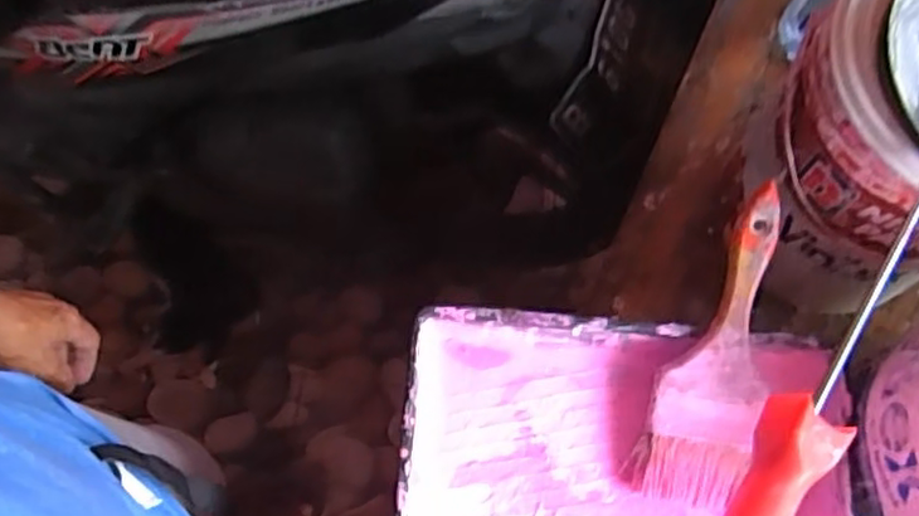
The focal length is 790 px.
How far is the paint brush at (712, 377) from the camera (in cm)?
50.3
